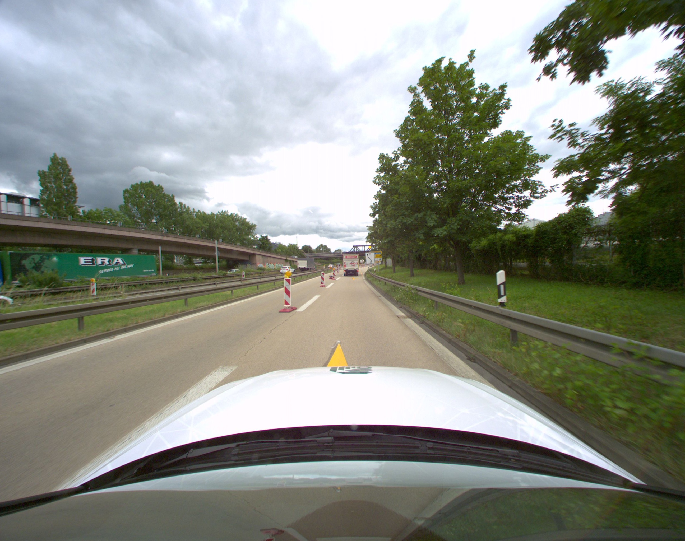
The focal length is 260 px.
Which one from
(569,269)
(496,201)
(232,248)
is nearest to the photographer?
(569,269)

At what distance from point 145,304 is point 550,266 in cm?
1805

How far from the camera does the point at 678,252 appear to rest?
8.02 m

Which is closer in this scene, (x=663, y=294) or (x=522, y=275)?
(x=663, y=294)

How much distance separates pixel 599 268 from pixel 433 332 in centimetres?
968

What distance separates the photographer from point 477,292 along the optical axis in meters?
11.1

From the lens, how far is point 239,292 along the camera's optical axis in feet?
51.0

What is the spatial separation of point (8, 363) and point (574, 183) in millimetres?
9940

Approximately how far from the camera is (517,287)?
11288 mm

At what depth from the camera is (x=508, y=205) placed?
12122 mm

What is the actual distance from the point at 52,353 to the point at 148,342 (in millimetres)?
1522

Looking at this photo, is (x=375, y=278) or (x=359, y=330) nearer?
(x=359, y=330)

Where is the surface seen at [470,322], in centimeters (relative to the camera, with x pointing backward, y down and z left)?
(-598, 123, -287)

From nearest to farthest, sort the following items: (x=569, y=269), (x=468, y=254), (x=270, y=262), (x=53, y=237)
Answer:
(x=569, y=269) < (x=468, y=254) < (x=53, y=237) < (x=270, y=262)

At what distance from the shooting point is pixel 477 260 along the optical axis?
857 inches

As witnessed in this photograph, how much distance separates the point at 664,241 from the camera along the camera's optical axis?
27.5 ft

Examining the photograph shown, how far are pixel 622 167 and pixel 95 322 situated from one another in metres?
12.2

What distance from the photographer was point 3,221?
2901cm

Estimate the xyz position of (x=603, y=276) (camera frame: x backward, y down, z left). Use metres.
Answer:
(-10.50, 0.32, -10.51)

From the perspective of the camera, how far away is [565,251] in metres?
12.4

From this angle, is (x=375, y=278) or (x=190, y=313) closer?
(x=190, y=313)

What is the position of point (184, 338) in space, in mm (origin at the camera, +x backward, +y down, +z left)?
(-5911, 1587, 3762)

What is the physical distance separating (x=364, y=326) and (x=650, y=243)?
407 inches
